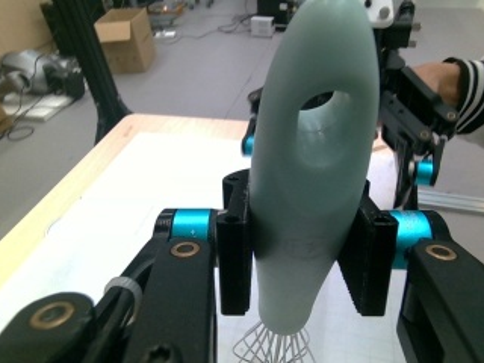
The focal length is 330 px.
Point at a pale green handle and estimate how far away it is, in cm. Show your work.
Position in the image: (312, 144)
Opposite edges: (253, 155), (364, 175)
Apparent size = sqrt((364 - 253)^2 + (175 - 155)^2) = 113 px
Physical size: about 2.7 cm
Depth = focal length * physical size / apparent size = 330 * 2.7 / 113 = 7.9 cm
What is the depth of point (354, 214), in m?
0.09
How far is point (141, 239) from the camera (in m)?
0.46
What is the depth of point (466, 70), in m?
0.29
